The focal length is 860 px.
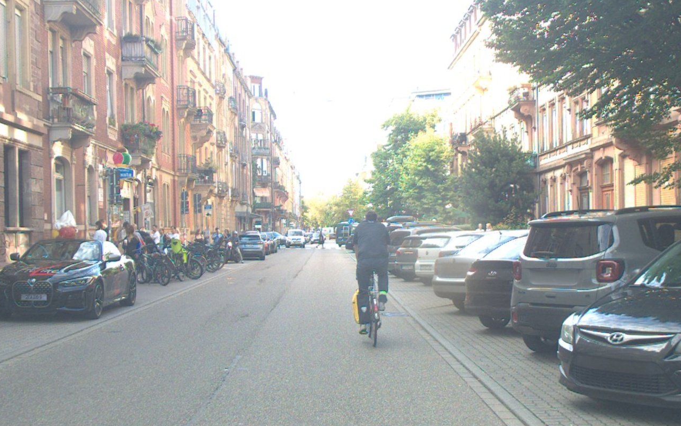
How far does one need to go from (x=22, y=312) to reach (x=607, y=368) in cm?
1053

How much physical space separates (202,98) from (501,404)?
51.8 m

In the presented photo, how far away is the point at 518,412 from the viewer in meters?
7.39

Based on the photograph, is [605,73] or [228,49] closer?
[605,73]

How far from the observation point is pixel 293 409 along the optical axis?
7552mm

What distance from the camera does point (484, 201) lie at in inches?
1824

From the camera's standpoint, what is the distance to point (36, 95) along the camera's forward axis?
939 inches

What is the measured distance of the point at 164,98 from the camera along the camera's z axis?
142ft

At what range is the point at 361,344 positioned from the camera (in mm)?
11981

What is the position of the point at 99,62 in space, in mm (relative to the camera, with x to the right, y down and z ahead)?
(-8749, -5201, 31486)

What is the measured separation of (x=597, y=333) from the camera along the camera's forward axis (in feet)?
23.4

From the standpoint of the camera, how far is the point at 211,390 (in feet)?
27.7

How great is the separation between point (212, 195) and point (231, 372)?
44803mm

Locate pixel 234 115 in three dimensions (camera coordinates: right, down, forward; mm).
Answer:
(-9002, -7893, 73201)

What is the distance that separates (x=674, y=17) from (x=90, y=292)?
1044 centimetres

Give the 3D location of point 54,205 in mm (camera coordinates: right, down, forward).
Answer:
(-8461, -228, 25539)

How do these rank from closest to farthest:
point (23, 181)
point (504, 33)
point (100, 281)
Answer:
point (100, 281)
point (504, 33)
point (23, 181)

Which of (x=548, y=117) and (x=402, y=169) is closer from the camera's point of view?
(x=548, y=117)

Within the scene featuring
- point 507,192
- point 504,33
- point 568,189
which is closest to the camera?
point 504,33

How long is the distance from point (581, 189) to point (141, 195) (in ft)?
67.2

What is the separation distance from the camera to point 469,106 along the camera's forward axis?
233 feet

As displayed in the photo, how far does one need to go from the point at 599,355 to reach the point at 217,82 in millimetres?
60369

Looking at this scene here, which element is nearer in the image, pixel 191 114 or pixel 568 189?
pixel 568 189
